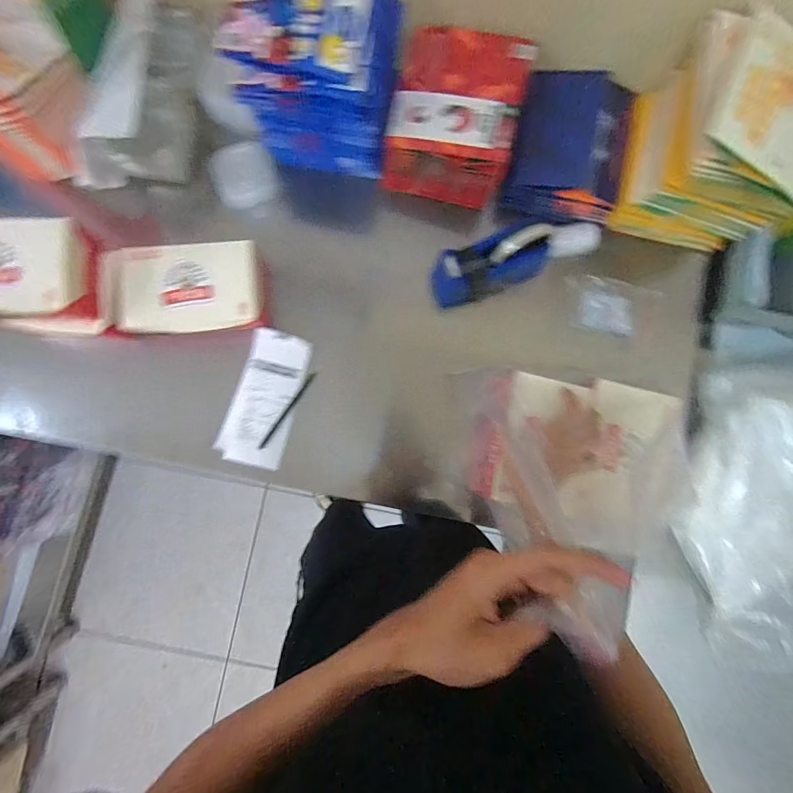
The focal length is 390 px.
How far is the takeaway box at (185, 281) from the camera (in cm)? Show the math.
Opposite edges: (109, 294), (262, 283)
Real size ≈ 21.5 cm
Apparent size = sqrt((262 - 109)^2 + (294 - 283)^2) = 153 px
Distance = focal length * real size / apparent size = 390 * 21.5 / 153 = 54.8 cm
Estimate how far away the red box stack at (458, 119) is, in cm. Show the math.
Opposite edges: (476, 30), (434, 200)
Real size ≈ 25.8 cm
Apparent size = sqrt((476 - 434)^2 + (200 - 30)^2) = 175 px
Distance = focal length * real size / apparent size = 390 * 25.8 / 175 = 57.5 cm
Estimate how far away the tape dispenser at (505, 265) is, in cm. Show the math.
Opposite edges: (431, 291), (600, 227)
Real size ≈ 25.3 cm
Apparent size = sqrt((600 - 431)^2 + (291 - 227)^2) = 181 px
Distance = focal length * real size / apparent size = 390 * 25.3 / 181 = 54.5 cm
